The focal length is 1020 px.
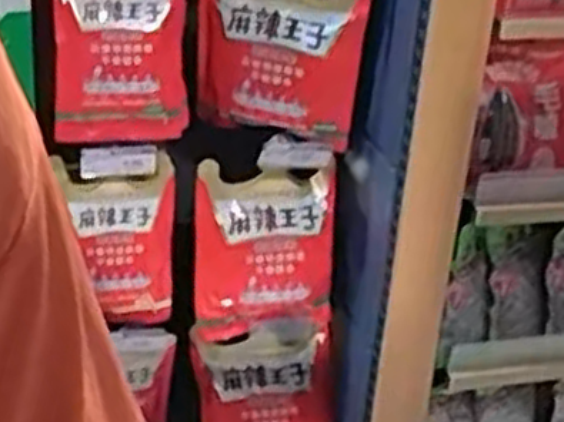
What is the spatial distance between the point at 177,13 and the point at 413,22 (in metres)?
0.325

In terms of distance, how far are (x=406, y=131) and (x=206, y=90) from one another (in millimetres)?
304

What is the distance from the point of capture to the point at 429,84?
130.3 cm

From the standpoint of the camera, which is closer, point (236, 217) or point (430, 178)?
point (430, 178)

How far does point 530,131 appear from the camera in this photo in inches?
57.16

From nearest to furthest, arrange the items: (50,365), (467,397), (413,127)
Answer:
(50,365) < (413,127) < (467,397)

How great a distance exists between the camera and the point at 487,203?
142.1 cm

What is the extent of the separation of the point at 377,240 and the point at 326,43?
11.45 inches

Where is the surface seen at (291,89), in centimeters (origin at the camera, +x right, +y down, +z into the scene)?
(1.4, -17.2, 143.6)

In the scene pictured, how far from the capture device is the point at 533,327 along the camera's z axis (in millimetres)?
1613

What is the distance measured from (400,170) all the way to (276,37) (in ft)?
0.815

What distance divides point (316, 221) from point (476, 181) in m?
0.254

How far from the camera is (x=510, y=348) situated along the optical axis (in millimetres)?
1621

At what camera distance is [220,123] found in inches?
58.55

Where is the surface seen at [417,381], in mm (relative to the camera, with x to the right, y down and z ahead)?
(204, 257, 1574)

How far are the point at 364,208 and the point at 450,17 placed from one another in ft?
1.131

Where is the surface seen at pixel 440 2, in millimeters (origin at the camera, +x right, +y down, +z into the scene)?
(195, -258, 1260)

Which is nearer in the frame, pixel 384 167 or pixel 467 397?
pixel 384 167

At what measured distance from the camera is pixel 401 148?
1367 mm

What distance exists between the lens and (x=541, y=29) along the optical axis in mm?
1356

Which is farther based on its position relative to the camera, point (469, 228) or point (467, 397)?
point (467, 397)

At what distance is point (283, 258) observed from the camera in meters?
1.538

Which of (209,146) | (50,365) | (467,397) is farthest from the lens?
(467,397)
